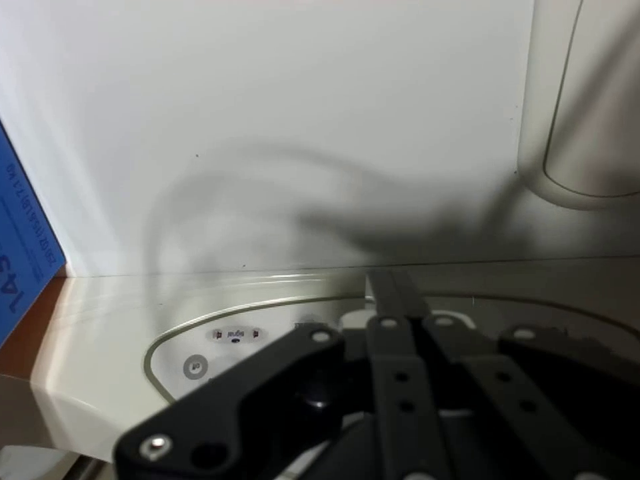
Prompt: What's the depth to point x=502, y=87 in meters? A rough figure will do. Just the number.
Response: 0.31

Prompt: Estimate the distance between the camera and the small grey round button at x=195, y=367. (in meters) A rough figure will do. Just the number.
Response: 0.35

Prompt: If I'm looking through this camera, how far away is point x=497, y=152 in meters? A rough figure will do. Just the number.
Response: 0.34

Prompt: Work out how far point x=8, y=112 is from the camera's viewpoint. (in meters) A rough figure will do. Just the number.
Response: 0.32

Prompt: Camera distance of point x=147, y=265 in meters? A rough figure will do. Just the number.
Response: 0.40

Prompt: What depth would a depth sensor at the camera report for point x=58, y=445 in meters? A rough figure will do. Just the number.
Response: 0.40

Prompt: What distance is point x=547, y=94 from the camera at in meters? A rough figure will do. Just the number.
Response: 0.31

